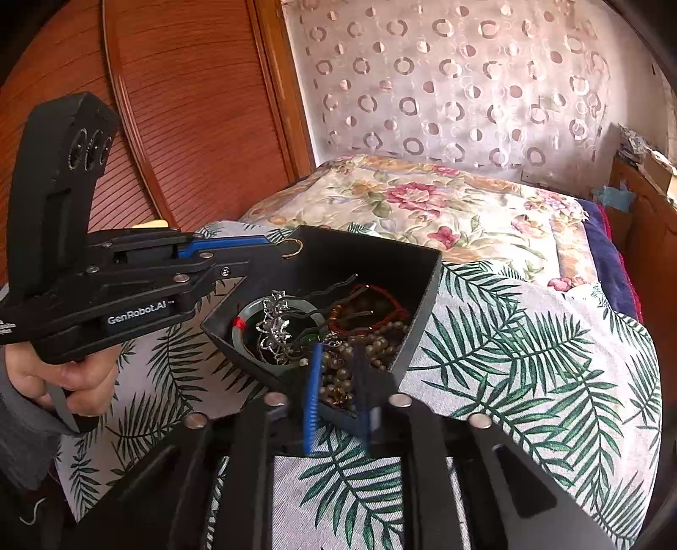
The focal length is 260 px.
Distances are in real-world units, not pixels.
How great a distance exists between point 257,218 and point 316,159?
5.202 ft

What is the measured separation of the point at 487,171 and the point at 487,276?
1.816 metres

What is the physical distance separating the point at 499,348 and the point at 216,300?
279 mm

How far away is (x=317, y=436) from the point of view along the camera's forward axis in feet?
0.491

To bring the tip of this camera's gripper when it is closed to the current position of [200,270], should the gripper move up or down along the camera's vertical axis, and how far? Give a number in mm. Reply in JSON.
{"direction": "up", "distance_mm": 43}

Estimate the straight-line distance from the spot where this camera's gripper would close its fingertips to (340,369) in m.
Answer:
0.031

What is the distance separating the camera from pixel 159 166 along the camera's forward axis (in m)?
0.674

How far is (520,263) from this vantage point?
596 millimetres

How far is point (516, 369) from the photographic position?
0.152m

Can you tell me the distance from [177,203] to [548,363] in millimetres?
1043

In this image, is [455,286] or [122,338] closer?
[122,338]

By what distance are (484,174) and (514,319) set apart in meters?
1.867

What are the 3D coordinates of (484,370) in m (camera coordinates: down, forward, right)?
(0.062, 0.159, 0.106)

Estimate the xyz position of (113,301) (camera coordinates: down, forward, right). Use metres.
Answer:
(0.006, 0.068, -0.081)

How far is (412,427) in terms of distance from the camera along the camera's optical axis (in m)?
0.064

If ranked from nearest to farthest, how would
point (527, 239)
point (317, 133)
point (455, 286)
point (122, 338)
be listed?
1. point (122, 338)
2. point (455, 286)
3. point (527, 239)
4. point (317, 133)

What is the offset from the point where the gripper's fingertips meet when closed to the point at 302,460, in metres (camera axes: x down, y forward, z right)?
(0.076, 0.009, -0.023)

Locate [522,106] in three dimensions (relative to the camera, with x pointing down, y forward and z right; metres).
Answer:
(-1.168, 1.069, 1.212)

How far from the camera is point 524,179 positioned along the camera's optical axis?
1410 millimetres

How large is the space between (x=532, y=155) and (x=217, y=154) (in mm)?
1904

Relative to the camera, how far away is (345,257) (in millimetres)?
217

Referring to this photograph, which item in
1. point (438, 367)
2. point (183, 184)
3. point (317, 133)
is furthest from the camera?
point (317, 133)

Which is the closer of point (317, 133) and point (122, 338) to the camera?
point (122, 338)

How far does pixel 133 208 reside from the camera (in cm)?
65.8

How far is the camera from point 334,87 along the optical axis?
64.27 inches

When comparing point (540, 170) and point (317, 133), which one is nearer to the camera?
point (540, 170)

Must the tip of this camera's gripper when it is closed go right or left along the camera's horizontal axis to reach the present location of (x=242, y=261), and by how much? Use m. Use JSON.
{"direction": "left", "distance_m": 0.053}
